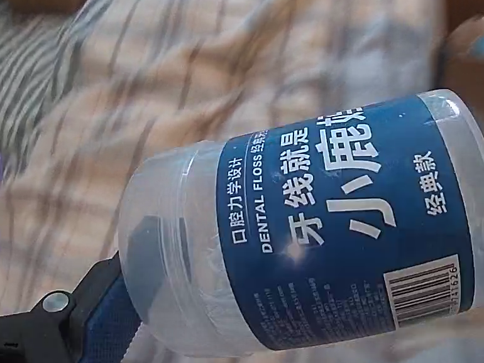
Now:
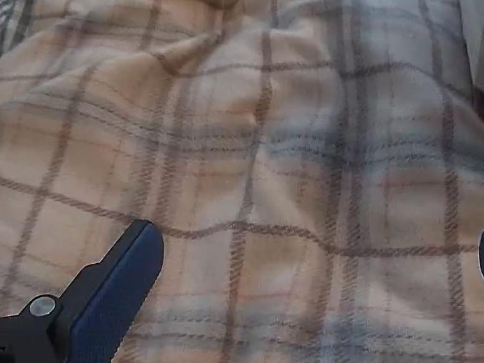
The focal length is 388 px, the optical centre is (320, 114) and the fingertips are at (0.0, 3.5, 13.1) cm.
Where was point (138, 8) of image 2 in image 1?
[175, 75]
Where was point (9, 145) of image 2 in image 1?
[87, 181]
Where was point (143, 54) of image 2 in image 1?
[184, 118]
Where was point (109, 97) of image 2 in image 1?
[161, 148]
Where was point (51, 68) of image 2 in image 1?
[110, 120]
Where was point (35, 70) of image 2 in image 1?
[96, 120]
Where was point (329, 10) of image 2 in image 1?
[322, 84]
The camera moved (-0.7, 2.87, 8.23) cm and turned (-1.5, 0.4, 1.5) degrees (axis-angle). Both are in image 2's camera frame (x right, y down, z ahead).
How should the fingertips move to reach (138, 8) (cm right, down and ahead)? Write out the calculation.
Match in image 1: (175, 75)
Lens distortion: too large to triangulate
Depth by eye ≈ 22.5 cm
Right of the camera ≈ -11.8 cm
Down from the camera ≈ -6.9 cm
Offset = (right, down, depth) − fingertips = (-11.8, -6.9, 22.5) − (0.0, 3.5, 13.1) = (-11.8, -10.4, 9.4) cm
If I closed now, would that point be between the fingertips? no
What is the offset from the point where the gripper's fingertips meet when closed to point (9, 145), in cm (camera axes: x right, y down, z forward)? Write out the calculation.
Match in image 1: (87, 181)
Lens distortion: too large to triangulate
Depth by eye ≈ 14.4 cm
Right of the camera ≈ -15.2 cm
Down from the camera ≈ 1.5 cm
Offset = (right, down, depth) − fingertips = (-15.2, 1.5, 14.4) − (0.0, 3.5, 13.1) = (-15.2, -2.0, 1.3) cm
If I closed now, would that point be between the fingertips? no
